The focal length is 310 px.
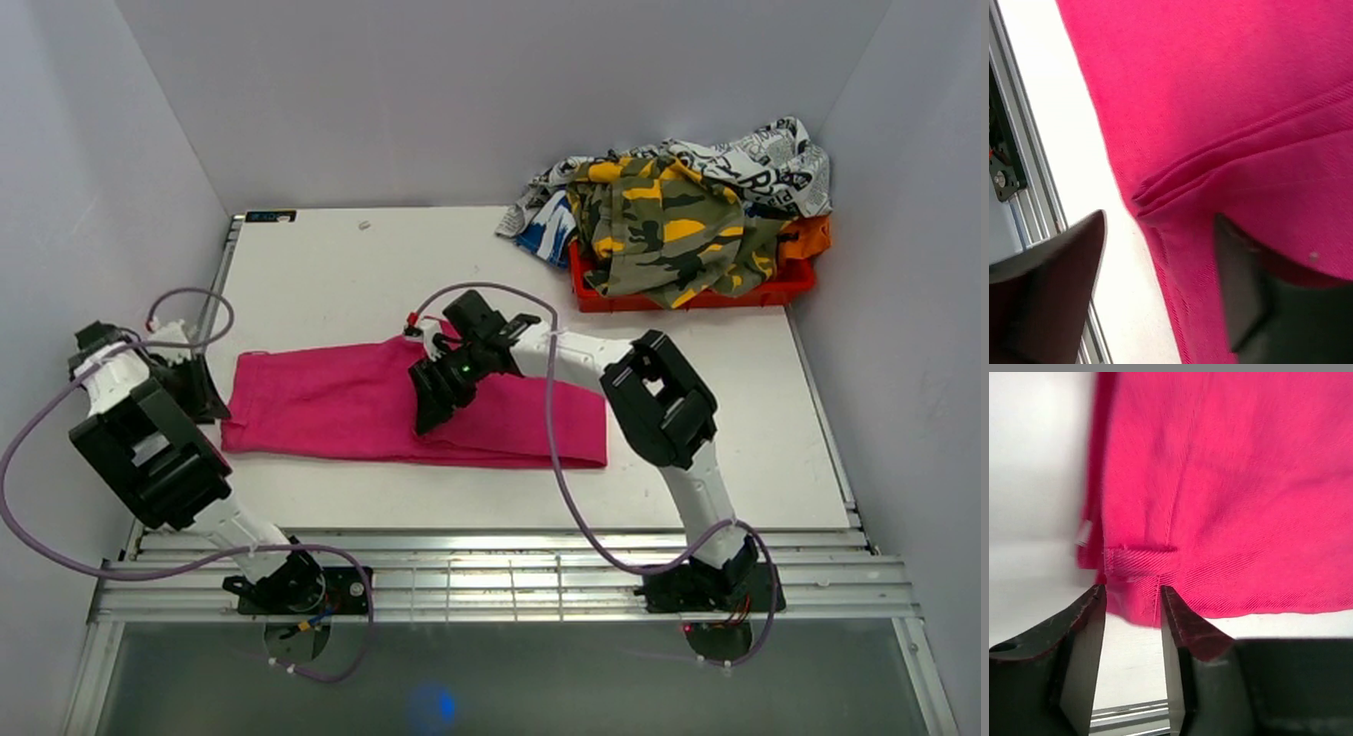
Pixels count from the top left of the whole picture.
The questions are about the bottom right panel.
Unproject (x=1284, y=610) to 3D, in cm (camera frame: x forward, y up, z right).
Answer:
(24.7, -4.4, 8.8)

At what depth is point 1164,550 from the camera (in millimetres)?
160

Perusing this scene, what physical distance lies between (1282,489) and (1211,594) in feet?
0.248

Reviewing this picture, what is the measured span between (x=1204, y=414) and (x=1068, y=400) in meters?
0.065

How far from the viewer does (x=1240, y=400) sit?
15.1 centimetres

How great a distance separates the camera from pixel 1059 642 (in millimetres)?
79

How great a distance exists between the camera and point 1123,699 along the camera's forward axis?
0.265 metres

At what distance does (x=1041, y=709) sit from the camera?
0.217 feet

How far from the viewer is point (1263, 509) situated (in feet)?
0.608

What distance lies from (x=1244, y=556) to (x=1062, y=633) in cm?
13.6

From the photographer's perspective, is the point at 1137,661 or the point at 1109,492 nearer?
the point at 1109,492

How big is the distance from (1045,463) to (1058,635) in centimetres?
10.3

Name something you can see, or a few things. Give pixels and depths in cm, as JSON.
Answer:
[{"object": "trousers", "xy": [1250, 485], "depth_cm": 17.4}]

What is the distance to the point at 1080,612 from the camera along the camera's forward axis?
0.104 m

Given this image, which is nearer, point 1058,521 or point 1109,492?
point 1109,492

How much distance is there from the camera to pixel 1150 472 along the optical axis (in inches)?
5.77

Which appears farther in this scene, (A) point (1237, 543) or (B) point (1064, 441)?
(A) point (1237, 543)

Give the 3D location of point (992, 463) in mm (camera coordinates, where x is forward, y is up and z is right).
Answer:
(143, 45, -88)
